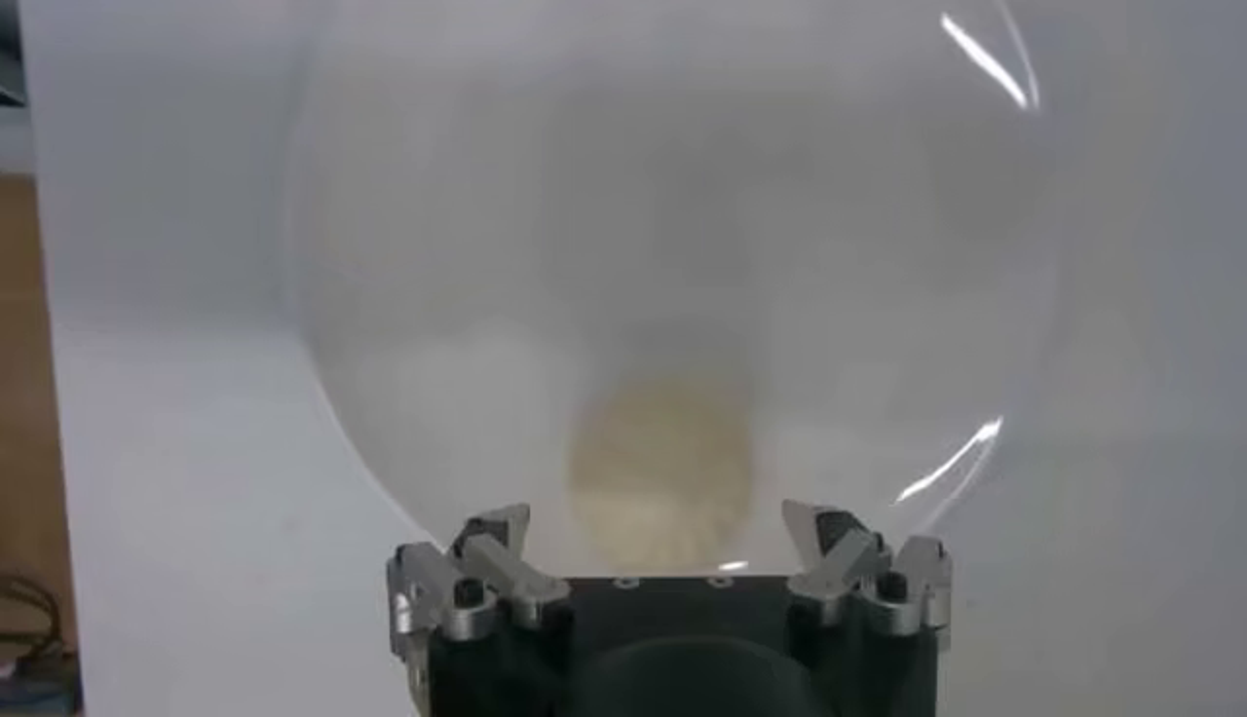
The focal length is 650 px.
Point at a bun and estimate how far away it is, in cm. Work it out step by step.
Location: (663, 466)
Endpoints: (569, 472), (753, 472)
Apparent size = 753 - 569 = 184 px
Actual size ≈ 8.0 cm
Depth = focal length · actual size / apparent size = 650 · 8.0 / 184 = 28.3 cm
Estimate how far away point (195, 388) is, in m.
0.25
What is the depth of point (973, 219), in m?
0.29
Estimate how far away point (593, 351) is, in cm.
26.9
